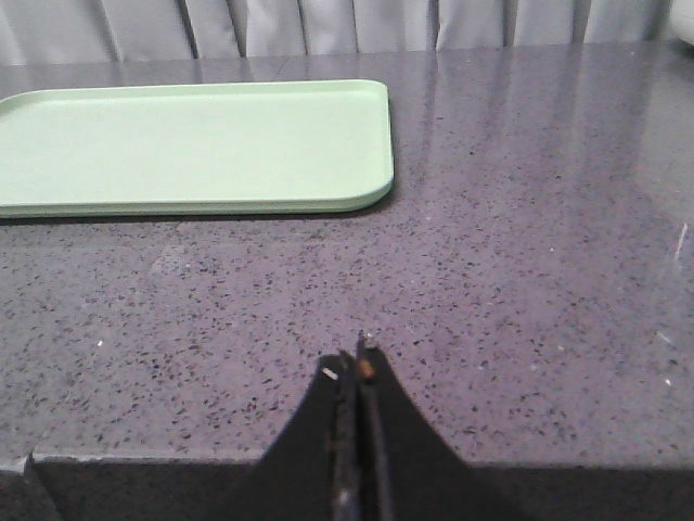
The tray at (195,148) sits 419 millimeters from the camera.
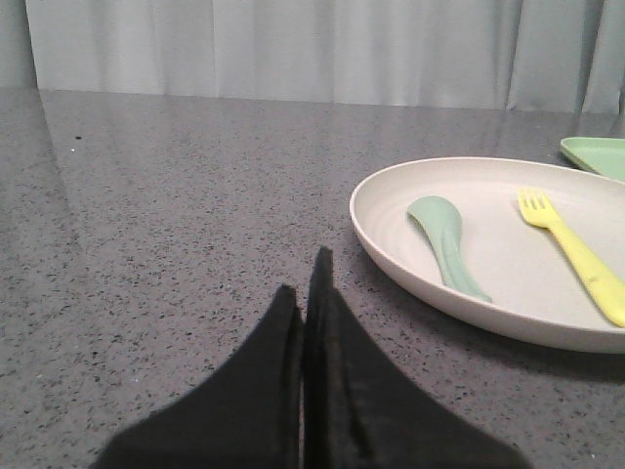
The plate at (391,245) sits 313 millimeters from the camera.
